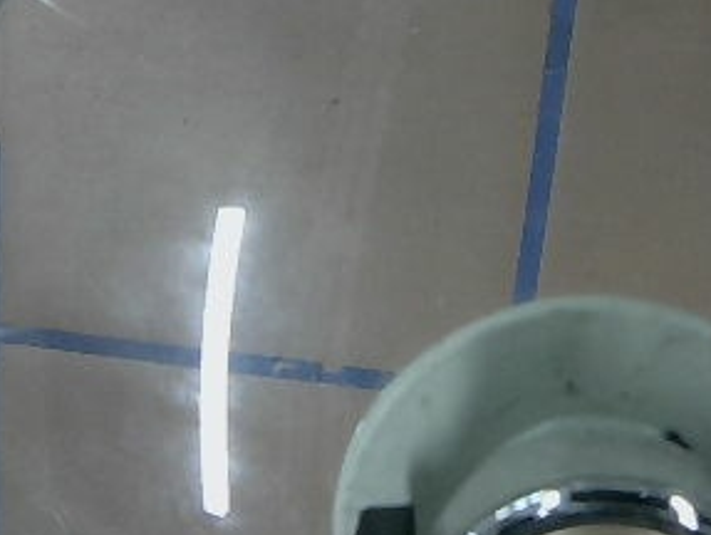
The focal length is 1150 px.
> quick q: the spot at pixel (561, 417) farther from cam than the spot at pixel (194, 122)?
A) No B) Yes
A)
> What's the range from the camera to the spot at pixel (75, 268)?
A) 546 mm B) 165 mm C) 300 mm
A)
> how far away is the spot at pixel (276, 132) from the spot at pixel (194, 122)
A) 68 mm B) 36 mm
B)
> I want to know how far the spot at pixel (97, 211) is from the camera.
A) 1482 mm B) 1056 mm C) 752 mm D) 535 mm
D)
